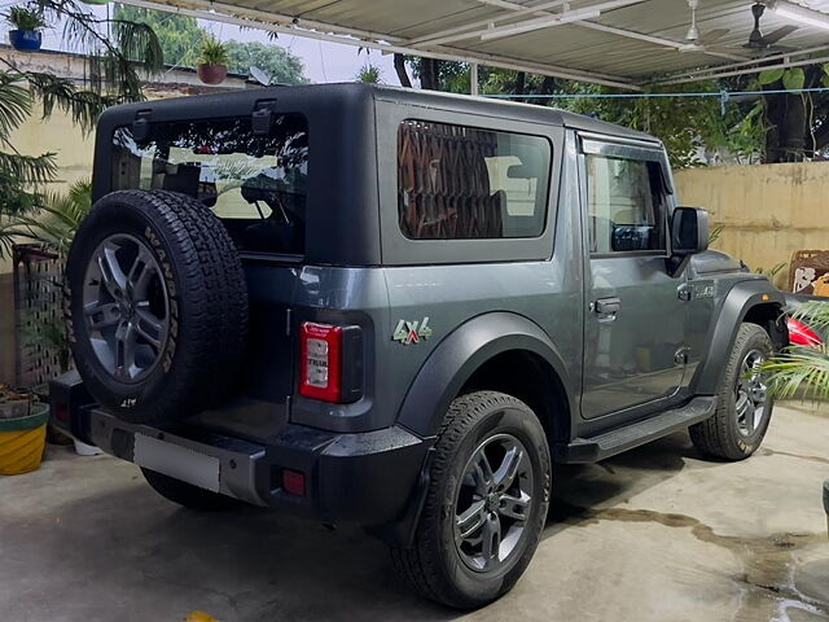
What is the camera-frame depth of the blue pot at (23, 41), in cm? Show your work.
Opposite edges: (9, 39), (41, 41)
Physical size parallel to the image plane ≈ 23.2 cm
Apparent size = sqrt((41 - 9)^2 + (41 - 39)^2) = 32 px
Focal length ≈ 810 px
Distance = focal length * physical size / apparent size = 810 * 23.2 / 32 = 587.2 cm
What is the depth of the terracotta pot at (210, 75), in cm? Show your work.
Opposite edges: (197, 74), (227, 74)
Physical size parallel to the image plane ≈ 30.0 cm
Apparent size = 227 - 197 = 30 px
Distance = focal length * physical size / apparent size = 810 * 30.0 / 30 = 810.0 cm
